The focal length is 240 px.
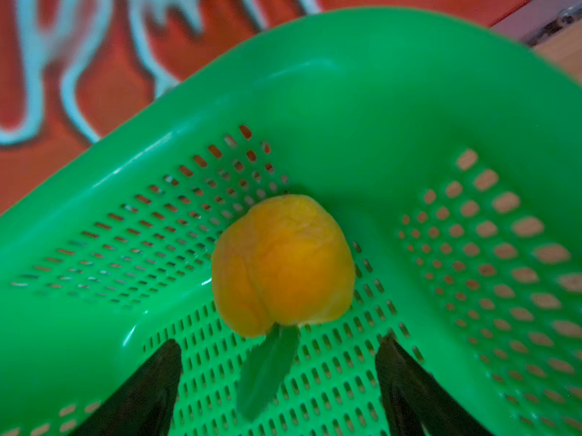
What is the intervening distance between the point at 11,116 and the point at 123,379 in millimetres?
159

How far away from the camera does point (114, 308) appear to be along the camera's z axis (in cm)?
15.5

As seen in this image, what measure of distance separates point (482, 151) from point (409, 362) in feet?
0.21

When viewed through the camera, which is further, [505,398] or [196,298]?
[196,298]

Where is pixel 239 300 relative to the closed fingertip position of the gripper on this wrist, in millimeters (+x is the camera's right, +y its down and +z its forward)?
(-18, -17, 5)

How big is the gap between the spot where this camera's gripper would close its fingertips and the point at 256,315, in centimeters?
1.6

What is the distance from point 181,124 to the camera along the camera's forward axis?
8.5cm

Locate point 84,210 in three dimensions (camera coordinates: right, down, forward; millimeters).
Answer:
(-84, -3, 95)

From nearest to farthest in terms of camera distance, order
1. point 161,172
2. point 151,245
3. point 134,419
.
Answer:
1. point 134,419
2. point 161,172
3. point 151,245

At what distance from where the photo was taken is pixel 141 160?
0.09 m

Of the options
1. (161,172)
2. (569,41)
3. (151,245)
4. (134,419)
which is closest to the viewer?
(134,419)

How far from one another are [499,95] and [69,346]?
226 mm

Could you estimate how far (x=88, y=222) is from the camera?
0.329ft

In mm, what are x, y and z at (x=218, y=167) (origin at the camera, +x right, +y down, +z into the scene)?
(-31, -20, 103)

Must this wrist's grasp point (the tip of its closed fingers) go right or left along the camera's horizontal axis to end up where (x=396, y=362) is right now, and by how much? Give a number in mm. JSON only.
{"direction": "right", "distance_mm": 39}

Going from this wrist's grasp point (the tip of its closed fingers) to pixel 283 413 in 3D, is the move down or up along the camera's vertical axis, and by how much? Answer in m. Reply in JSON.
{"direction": "down", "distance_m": 0.052}

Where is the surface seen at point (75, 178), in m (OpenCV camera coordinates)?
(-0.082, -0.014, 0.089)

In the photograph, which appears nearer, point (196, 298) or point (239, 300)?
point (239, 300)

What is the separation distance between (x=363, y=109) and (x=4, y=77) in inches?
6.08

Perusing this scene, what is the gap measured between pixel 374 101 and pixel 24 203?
0.14 metres

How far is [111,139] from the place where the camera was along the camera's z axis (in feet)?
0.28

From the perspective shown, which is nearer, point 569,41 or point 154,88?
point 154,88

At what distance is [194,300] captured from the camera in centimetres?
16.6

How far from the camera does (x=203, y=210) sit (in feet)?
0.39

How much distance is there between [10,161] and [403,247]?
19.6 centimetres

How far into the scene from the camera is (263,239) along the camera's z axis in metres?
0.10

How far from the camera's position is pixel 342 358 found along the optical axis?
136mm
